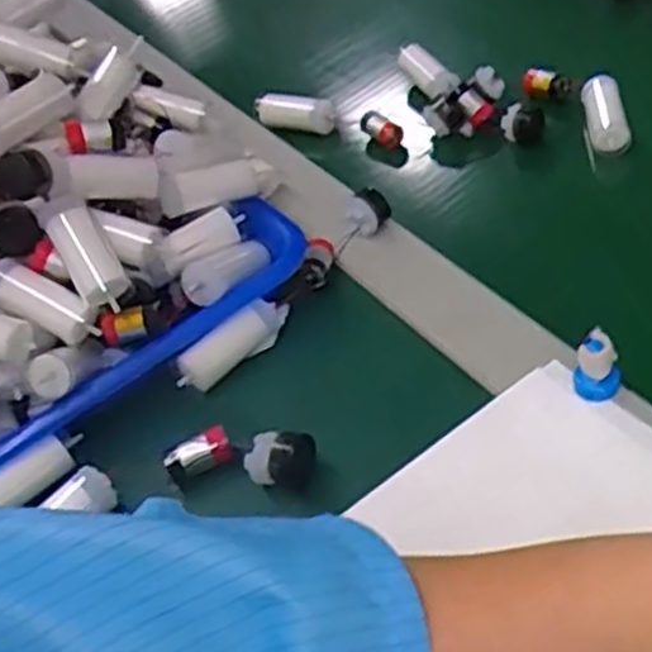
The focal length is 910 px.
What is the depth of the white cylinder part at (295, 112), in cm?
58.5
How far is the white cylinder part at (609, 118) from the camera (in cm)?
51.6
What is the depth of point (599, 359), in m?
0.362
